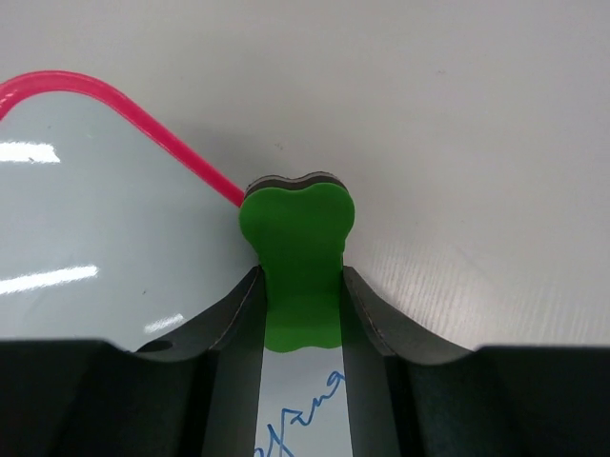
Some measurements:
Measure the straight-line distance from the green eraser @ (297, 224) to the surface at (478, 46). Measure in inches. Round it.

My estimate is 9 inches.

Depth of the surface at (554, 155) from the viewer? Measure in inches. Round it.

10 inches.

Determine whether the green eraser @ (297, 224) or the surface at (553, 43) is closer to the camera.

The green eraser @ (297, 224) is in front.

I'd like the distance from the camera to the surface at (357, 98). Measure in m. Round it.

Roughly 0.28 meters.

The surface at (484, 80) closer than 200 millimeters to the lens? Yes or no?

no

